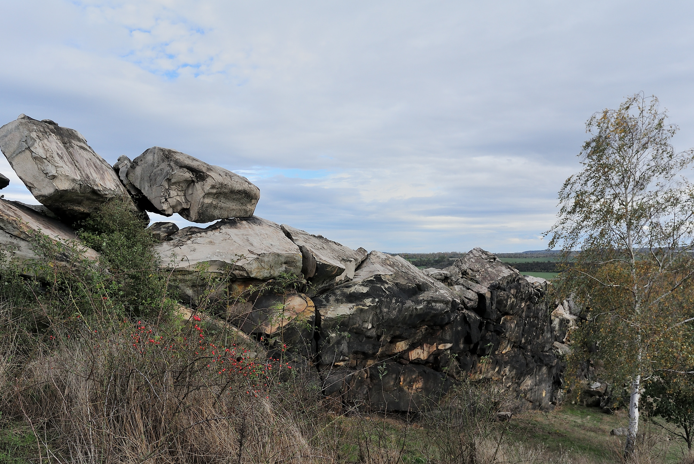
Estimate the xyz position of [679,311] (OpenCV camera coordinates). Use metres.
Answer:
(12.41, 2.98, 15.64)

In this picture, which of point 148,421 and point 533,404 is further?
point 533,404

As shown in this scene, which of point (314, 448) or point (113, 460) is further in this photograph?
point (314, 448)

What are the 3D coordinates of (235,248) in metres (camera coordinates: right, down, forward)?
(-2.81, 0.42, 10.63)

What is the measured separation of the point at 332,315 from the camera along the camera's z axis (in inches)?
446

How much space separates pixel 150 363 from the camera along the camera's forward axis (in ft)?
14.3

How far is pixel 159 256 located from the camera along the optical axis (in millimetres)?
9695

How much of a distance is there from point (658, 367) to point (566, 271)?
14.2 feet

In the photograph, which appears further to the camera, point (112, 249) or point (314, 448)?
point (112, 249)

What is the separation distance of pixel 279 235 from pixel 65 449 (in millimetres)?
8338

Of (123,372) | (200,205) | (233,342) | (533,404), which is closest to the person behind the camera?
(123,372)

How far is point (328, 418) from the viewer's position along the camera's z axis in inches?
304

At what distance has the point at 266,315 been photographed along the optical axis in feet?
31.8

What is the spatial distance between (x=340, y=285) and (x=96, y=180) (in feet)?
22.7

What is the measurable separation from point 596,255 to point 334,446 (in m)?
14.8

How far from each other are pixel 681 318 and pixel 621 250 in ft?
9.71

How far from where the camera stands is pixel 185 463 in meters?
3.85

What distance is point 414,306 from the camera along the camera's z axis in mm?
12930

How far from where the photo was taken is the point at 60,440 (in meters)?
4.14

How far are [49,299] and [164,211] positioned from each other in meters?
4.24

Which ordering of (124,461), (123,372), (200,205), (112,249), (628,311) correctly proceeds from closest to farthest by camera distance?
1. (124,461)
2. (123,372)
3. (112,249)
4. (200,205)
5. (628,311)

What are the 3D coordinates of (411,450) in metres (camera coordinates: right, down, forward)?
(1.17, 3.98, 7.62)

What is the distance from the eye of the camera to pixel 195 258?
9.98 meters
